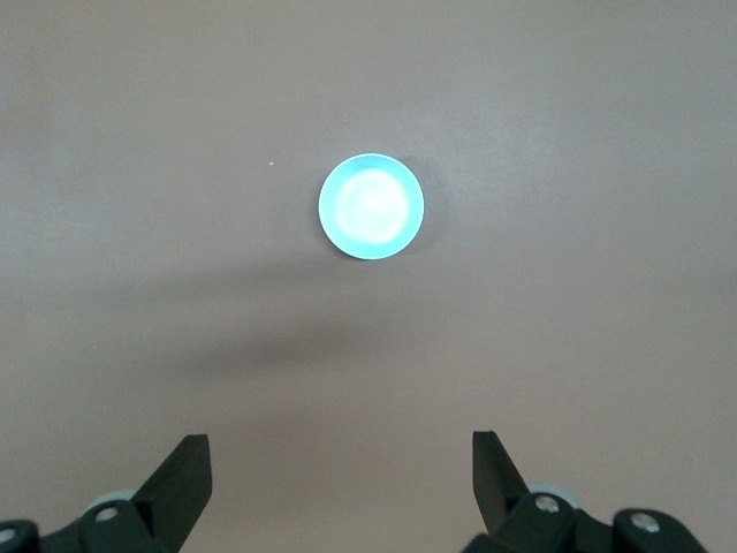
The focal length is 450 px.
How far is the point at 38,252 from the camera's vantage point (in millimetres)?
565

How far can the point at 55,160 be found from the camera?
55.0 cm

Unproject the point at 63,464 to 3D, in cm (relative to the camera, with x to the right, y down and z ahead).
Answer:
(-42.1, 25.5, 60.4)

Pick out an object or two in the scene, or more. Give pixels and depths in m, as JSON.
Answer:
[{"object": "blue bowl", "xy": [372, 206], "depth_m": 0.548}]

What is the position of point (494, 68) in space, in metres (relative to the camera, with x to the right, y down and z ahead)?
(0.147, -0.250, 0.528)

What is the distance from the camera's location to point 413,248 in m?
0.560

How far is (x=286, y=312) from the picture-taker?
1.879ft

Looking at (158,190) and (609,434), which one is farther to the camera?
(609,434)

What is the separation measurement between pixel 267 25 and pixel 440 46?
207 mm

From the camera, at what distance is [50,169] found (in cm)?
55.1

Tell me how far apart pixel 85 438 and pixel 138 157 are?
0.384 m

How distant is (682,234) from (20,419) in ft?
2.944

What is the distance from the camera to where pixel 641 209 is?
54.8cm

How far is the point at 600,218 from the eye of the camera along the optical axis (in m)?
0.550

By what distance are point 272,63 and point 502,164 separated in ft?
0.994

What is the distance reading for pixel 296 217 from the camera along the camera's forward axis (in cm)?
55.6

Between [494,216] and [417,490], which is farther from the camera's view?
[417,490]
